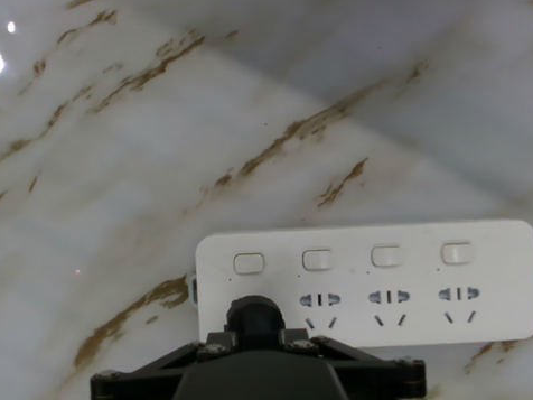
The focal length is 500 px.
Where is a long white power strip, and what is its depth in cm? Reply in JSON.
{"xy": [417, 284], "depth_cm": 25.2}
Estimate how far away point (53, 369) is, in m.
0.332
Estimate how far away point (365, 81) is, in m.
0.330
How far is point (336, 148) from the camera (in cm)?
33.1
